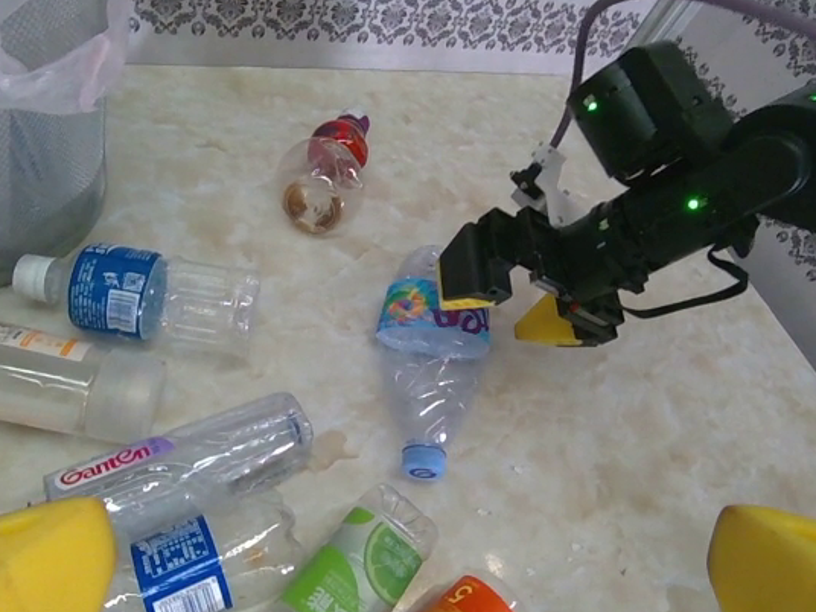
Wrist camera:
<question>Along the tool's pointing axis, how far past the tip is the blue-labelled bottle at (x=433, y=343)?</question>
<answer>I'd say 356 mm.</answer>
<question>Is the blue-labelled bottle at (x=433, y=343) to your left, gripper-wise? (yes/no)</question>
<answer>No</answer>
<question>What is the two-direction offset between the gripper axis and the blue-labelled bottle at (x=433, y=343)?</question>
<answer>It's 17 mm right and 162 mm down.</answer>
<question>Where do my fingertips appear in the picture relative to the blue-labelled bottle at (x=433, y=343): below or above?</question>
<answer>The fingertips appear below the blue-labelled bottle at (x=433, y=343) in the picture.</answer>
